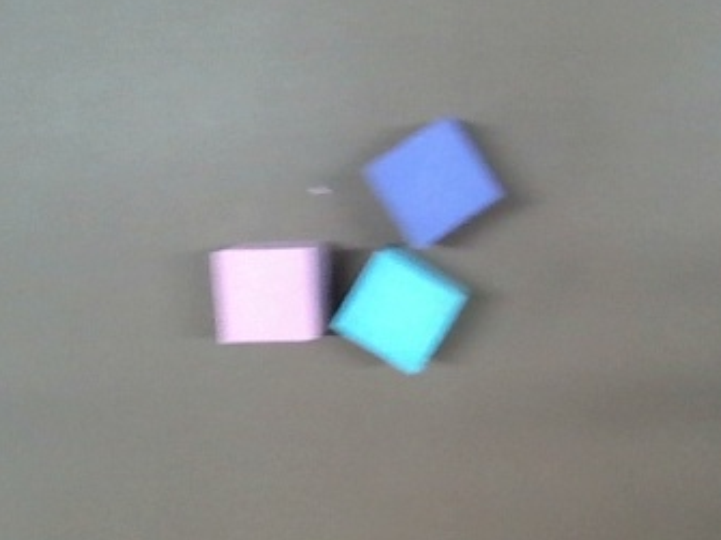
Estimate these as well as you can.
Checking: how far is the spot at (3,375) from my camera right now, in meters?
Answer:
0.630
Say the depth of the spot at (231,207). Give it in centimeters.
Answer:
59.5
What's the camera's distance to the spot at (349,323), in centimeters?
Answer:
54.0
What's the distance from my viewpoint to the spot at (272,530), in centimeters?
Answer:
62.3
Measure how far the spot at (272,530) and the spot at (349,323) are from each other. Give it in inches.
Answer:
7.5
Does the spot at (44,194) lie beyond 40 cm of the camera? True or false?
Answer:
True
